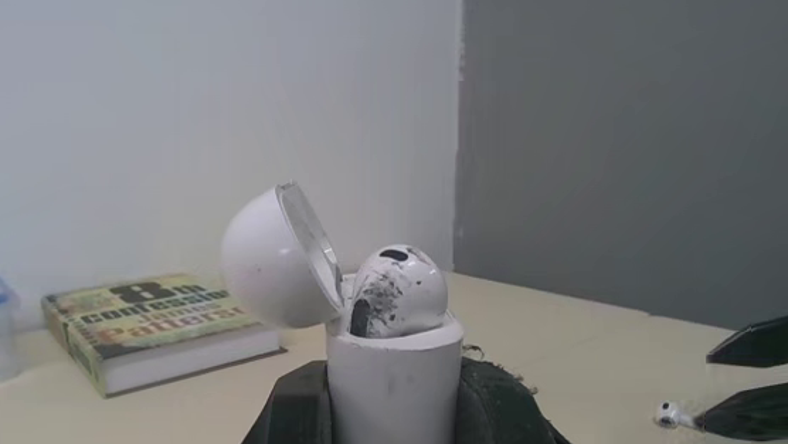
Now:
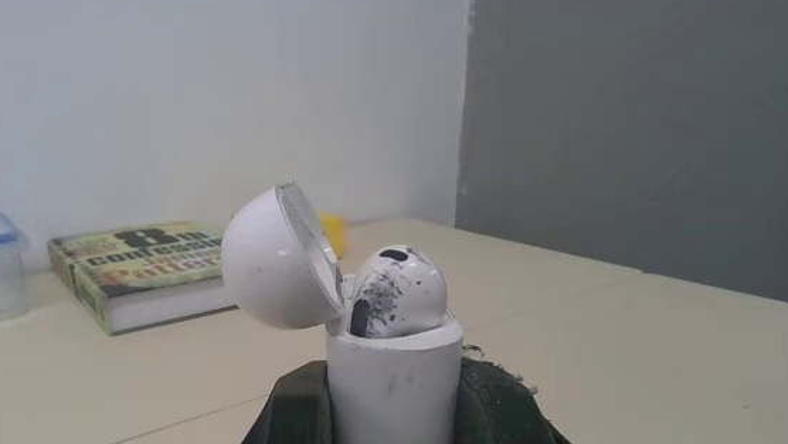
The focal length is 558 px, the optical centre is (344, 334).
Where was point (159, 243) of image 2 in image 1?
[155, 297]
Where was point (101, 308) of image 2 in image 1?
[95, 369]
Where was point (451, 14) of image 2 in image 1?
[441, 64]
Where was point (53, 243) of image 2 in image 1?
[46, 300]
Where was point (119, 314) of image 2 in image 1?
[115, 374]
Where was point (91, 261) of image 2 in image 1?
[85, 319]
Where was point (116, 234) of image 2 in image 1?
[112, 289]
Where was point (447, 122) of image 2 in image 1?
[441, 167]
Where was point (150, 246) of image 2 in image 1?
[146, 301]
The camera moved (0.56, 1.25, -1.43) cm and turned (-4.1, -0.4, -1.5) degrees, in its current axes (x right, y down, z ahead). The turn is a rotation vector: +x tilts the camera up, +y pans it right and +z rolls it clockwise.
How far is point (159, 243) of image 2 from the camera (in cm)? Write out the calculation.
Same point in image 1: (155, 297)
Lens distortion: small
With the camera's turn undone = (155, 297) rotated by (4.1, 0.4, 1.5) degrees = (159, 252)
Parallax in y = 252 − 243 = 9 px, too small to triangulate
Estimated depth ≈ 57.7 cm
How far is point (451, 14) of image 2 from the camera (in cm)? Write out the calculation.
Same point in image 1: (441, 64)
Lens distortion: small
With the camera's turn undone = (441, 64) rotated by (4.1, 0.4, 1.5) degrees = (457, 15)
Parallax in x = 457 − 451 = 6 px, too small to triangulate
Estimated depth ≈ 82.3 cm
